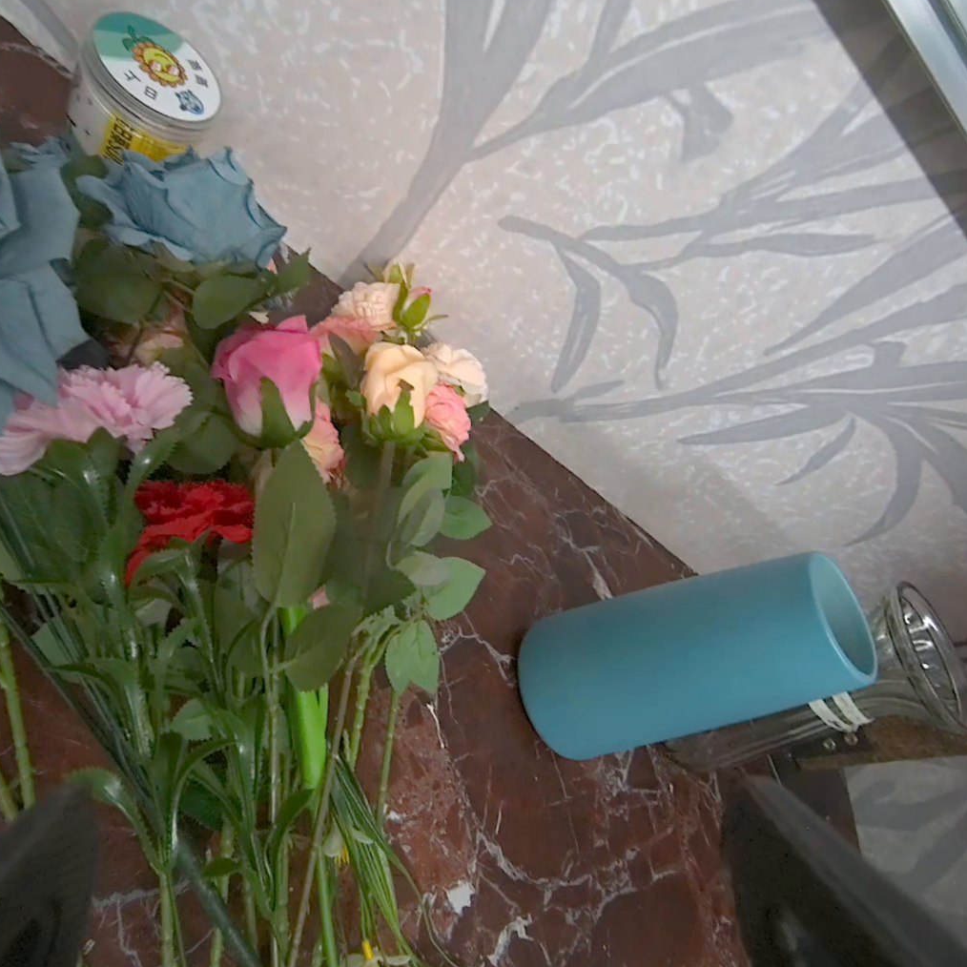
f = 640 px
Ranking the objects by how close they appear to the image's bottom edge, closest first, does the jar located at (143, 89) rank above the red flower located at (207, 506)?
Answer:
No.
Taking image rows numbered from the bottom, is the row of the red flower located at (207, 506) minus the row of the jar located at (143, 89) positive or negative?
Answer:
Negative.
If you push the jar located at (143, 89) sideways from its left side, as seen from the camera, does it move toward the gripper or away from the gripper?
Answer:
Toward the gripper.
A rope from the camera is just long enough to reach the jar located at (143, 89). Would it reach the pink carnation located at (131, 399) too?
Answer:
Yes.
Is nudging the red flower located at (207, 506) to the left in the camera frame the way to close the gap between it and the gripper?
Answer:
No.
